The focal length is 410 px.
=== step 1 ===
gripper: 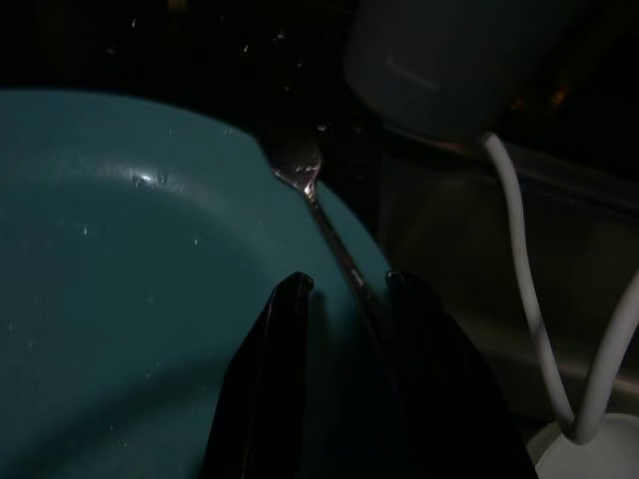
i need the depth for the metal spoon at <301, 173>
Approx. 14.7 cm.

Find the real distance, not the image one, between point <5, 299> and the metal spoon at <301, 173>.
Approx. 9.9 cm.

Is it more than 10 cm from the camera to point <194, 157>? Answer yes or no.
Yes.

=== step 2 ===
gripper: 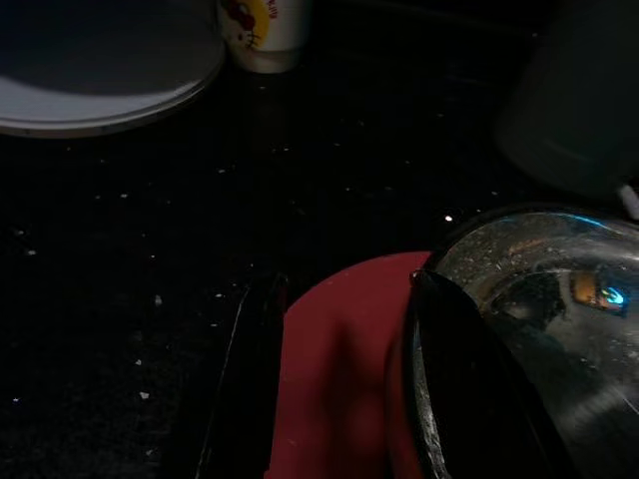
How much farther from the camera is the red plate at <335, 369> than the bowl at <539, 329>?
Approx. 3.1 cm.

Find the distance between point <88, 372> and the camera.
Approx. 18.4 cm.

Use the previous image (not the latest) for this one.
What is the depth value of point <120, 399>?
Approx. 10.6 cm.

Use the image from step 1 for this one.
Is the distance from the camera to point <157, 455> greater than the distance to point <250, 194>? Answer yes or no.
No.

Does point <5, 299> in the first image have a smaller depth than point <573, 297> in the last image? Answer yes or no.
Yes.

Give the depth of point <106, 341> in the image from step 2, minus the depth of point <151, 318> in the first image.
7.3 cm.

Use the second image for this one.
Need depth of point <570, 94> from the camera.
Approx. 26.4 cm.

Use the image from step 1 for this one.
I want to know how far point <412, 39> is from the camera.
Approx. 19.7 cm.

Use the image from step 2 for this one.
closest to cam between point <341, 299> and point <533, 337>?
Point <533, 337>.

